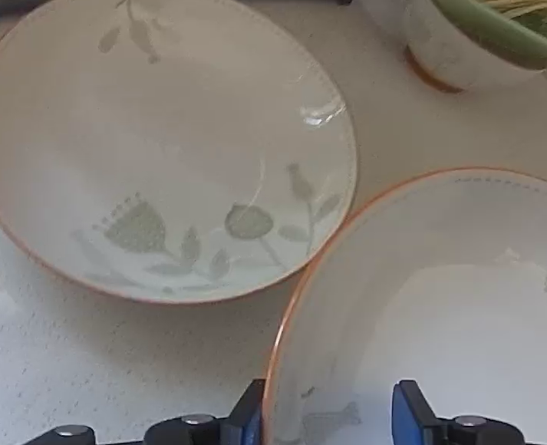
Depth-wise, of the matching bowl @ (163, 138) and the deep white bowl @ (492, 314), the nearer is the deep white bowl.
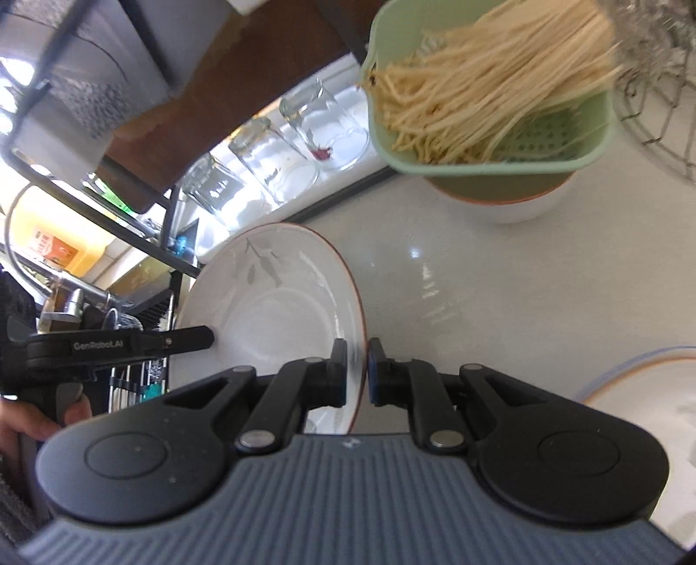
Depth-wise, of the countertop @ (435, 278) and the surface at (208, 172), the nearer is the countertop @ (435, 278).
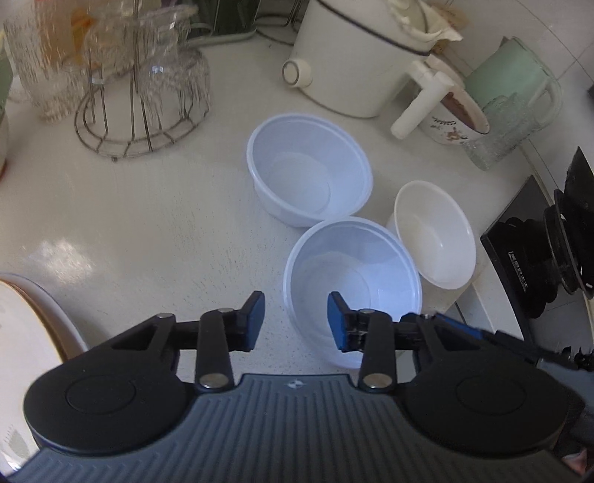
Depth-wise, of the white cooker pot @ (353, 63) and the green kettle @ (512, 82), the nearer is the white cooker pot.
